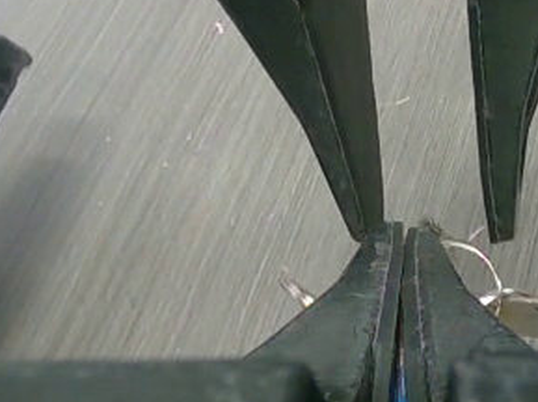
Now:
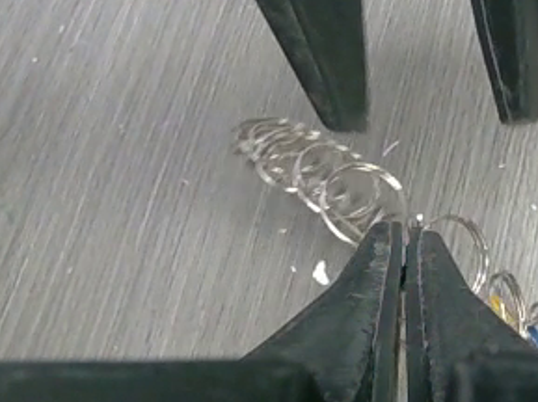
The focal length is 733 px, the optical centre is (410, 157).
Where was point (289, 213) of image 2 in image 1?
hidden
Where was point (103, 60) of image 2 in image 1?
[221, 162]
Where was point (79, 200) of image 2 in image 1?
[191, 286]
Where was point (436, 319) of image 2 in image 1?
on the gripper
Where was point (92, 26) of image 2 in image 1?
[214, 133]
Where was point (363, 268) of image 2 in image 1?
on the gripper
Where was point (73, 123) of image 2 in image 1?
[192, 218]
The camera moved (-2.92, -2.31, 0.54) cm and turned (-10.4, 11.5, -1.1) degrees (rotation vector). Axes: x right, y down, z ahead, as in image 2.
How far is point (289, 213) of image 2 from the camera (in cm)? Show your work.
Match in image 1: hidden, so can't triangulate
Depth ≈ 33.3 cm
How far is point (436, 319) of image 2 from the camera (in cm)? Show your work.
Match in image 1: it moves with the camera, so can't triangulate
Depth ≈ 9.3 cm
